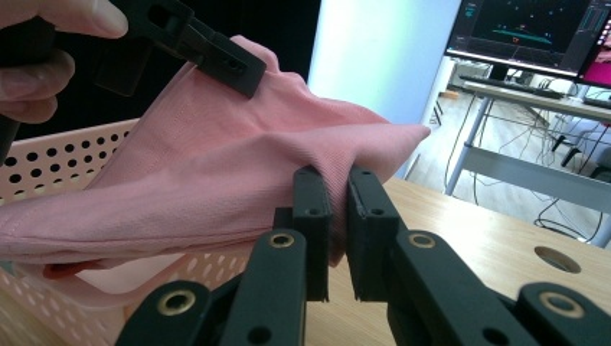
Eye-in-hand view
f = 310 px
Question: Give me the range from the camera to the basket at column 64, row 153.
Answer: Approx. 27.7 centimeters.

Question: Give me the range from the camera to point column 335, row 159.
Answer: Approx. 10.0 centimeters.

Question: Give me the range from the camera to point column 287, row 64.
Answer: Approx. 142.1 centimeters.

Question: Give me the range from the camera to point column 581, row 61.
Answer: Approx. 140.4 centimeters.

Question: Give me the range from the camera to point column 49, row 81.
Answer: Approx. 14.0 centimeters.

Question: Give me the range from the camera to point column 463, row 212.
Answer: Approx. 46.5 centimeters.

